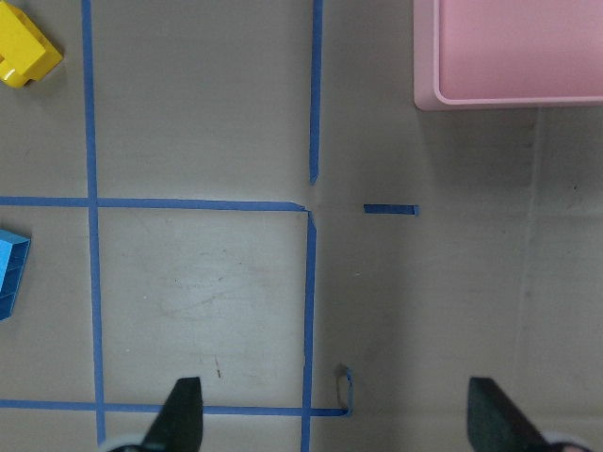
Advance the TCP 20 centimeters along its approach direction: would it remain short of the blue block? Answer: yes
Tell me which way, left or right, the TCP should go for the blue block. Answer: left
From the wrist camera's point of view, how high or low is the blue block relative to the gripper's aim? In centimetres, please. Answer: Approximately 0.6 centimeters up.
